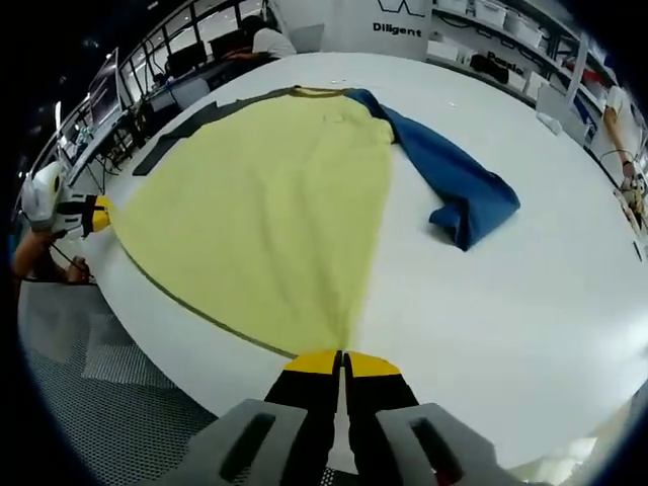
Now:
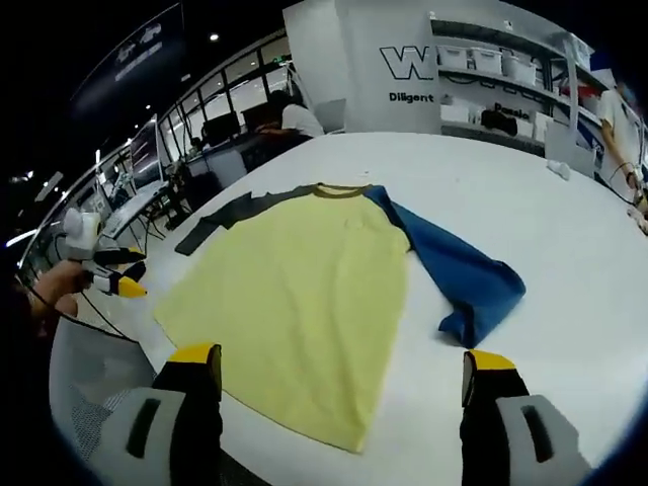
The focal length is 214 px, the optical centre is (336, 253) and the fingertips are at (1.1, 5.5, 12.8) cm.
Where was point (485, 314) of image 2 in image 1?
[480, 215]
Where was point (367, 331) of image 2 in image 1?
[346, 219]
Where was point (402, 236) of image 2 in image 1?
[386, 127]
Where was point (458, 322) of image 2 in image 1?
[452, 215]
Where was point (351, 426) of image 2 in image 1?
[333, 325]
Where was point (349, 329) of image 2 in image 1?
[325, 217]
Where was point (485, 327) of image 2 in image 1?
[480, 229]
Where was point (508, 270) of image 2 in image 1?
[503, 184]
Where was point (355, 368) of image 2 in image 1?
[334, 256]
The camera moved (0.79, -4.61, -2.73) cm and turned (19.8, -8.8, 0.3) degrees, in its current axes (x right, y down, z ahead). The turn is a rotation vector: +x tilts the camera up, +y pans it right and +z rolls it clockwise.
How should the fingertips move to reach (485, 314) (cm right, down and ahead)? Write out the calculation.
Match in image 1: (480, 215)
Lens distortion: too large to triangulate
Estimated depth: about 17.0 cm
Right of the camera: about 15.0 cm
Down from the camera: about 6.1 cm
From the fingertips = (right, down, depth) - fingertips = (15.0, 6.1, 17.0) - (1.1, 5.5, 12.8) = (13.9, 0.6, 4.2) cm
If I closed now, would that point be between the fingertips? no
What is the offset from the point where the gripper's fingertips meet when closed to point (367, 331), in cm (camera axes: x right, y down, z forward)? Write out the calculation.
Match in image 1: (346, 219)
Lens distortion: too large to triangulate
Estimated depth: about 20.3 cm
Right of the camera: about 3.1 cm
Down from the camera: about 7.8 cm
From the fingertips = (right, down, depth) - fingertips = (3.1, 7.8, 20.3) - (1.1, 5.5, 12.8) = (2.0, 2.3, 7.5) cm
If I closed now, would that point be between the fingertips? no
